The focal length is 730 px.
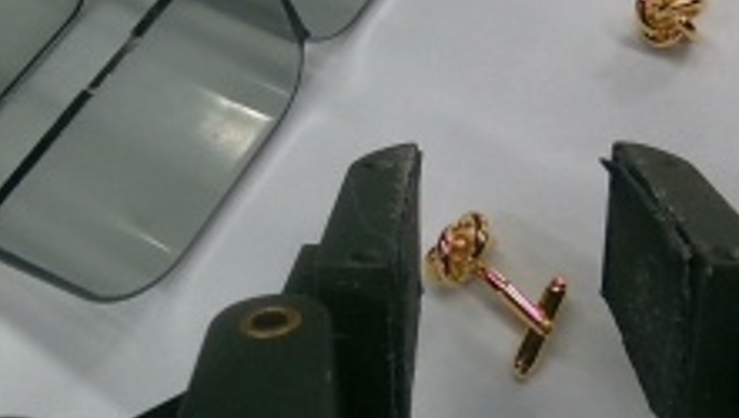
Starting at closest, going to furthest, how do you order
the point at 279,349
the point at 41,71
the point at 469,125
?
1. the point at 279,349
2. the point at 469,125
3. the point at 41,71

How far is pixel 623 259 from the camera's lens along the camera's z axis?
0.090m

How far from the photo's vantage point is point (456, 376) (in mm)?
123

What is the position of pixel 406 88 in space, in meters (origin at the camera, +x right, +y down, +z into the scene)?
(0.008, -0.025, 0.149)

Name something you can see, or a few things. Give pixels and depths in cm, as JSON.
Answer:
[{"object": "gold cufflink", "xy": [496, 285], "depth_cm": 12.3}]

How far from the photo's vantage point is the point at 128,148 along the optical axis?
156mm

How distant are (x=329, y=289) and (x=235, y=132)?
0.281 ft

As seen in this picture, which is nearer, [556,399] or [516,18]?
[556,399]

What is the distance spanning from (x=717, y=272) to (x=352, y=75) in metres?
0.100

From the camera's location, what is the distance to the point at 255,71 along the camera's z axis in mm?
156

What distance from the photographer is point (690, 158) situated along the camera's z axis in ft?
0.420

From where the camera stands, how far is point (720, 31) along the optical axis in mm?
137

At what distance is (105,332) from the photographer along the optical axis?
14.3 cm

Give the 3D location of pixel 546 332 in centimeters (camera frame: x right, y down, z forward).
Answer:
(3.0, 2.1, 11.9)

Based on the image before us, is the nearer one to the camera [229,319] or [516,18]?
[229,319]

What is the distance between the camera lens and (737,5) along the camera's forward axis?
0.139m

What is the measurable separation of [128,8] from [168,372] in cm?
8.4

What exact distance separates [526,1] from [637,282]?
0.085 m
